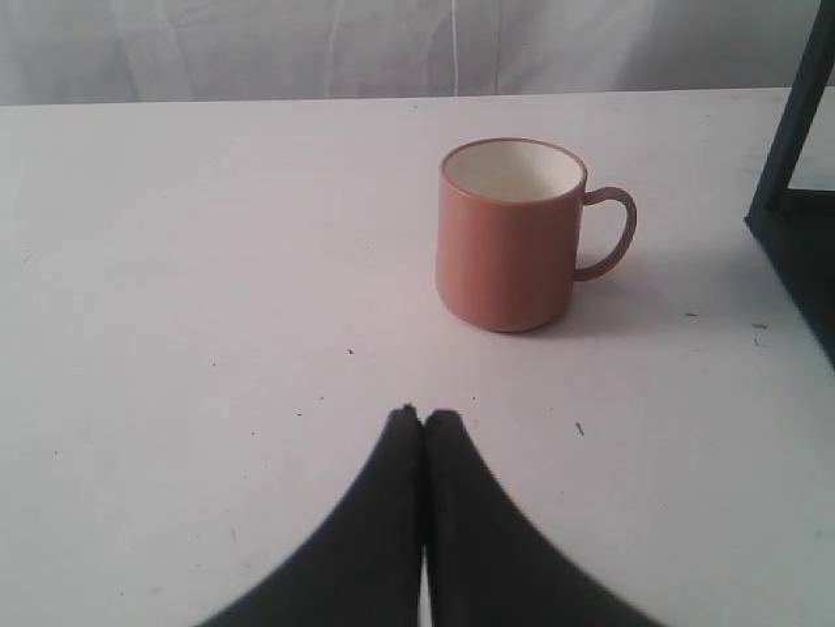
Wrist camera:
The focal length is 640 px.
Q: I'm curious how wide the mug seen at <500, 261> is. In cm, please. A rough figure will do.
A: Best guess: 11 cm.
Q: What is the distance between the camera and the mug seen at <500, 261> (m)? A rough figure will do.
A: The depth is 0.35 m.
